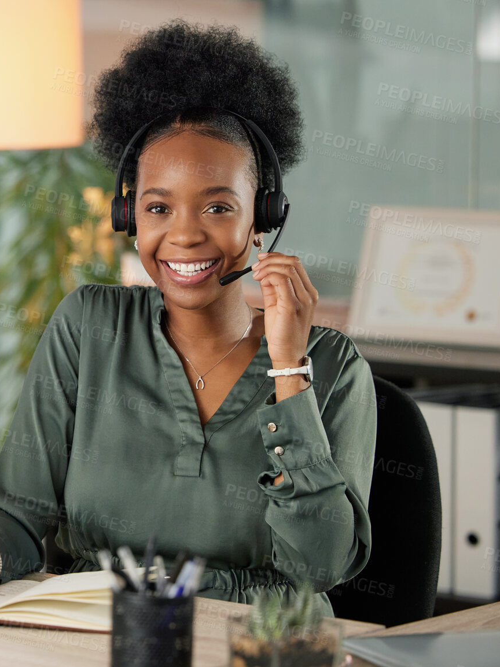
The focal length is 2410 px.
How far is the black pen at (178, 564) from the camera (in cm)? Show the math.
Opposite edges: (188, 551), (169, 580)
True span parallel to the image plane ≈ 3.1 cm
Apparent span = √((188 - 169)² + (580 - 551)²) = 35 px
Distance from the camera = focal length · true span / apparent span = 2410 · 3.1 / 35 = 213.5 cm
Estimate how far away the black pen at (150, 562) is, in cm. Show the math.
Opposite edges: (153, 535), (144, 589)
True span parallel to the image plane ≈ 4.9 cm
Apparent span = √((153 - 144)² + (589 - 535)²) = 55 px
Distance from the camera = focal length · true span / apparent span = 2410 · 4.9 / 55 = 214.7 cm
